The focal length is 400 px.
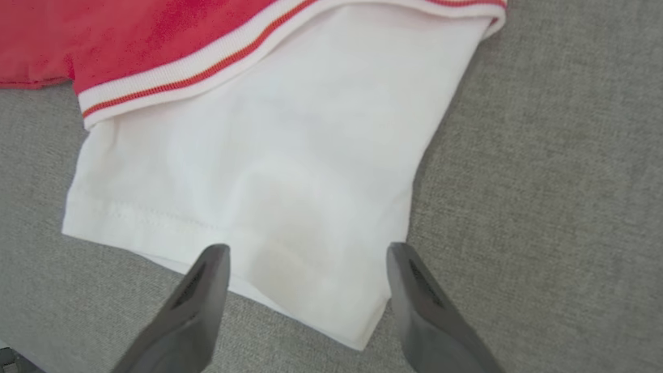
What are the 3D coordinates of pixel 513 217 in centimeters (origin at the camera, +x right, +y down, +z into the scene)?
(5.5, 0.9, 12.1)

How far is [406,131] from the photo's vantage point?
0.129 metres

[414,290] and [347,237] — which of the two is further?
[347,237]

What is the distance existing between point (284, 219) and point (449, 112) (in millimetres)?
65

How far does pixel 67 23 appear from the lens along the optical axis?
18.5cm

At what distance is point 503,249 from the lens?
0.121 m

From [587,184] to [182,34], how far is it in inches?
5.93

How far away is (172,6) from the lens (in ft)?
0.523

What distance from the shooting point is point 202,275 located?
87 millimetres

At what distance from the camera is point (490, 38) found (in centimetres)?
13.3

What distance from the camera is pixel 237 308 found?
0.143 metres

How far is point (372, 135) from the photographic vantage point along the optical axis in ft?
0.434

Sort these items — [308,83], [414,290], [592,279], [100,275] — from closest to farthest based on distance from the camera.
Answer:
1. [414,290]
2. [592,279]
3. [308,83]
4. [100,275]

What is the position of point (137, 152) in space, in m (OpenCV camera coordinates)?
(-0.078, -0.014, 0.156)

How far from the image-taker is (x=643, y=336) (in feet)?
0.350

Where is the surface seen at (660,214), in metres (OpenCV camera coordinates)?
(0.092, 0.008, 0.111)

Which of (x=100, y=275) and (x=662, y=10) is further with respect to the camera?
(x=100, y=275)

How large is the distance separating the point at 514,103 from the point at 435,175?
33mm

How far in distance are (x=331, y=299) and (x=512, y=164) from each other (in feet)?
0.234

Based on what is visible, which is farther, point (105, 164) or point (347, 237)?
point (105, 164)

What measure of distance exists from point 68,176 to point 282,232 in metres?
0.114

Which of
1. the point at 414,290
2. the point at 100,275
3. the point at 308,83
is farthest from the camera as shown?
the point at 100,275

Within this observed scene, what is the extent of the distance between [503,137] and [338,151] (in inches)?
2.05
